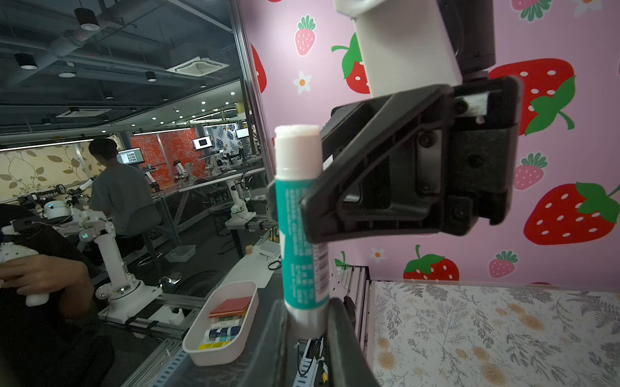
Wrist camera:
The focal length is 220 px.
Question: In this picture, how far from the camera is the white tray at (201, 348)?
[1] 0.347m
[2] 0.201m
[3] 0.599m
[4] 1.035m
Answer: 3

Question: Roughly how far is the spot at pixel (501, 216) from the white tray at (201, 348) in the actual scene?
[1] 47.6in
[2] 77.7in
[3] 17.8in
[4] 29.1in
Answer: 4

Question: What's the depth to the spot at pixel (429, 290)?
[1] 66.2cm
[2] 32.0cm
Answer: 1

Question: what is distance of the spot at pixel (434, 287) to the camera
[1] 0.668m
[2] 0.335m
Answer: 1

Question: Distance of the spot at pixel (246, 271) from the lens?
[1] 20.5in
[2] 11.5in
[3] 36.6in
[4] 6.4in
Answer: 3

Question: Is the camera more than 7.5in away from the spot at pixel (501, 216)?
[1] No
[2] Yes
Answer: 1

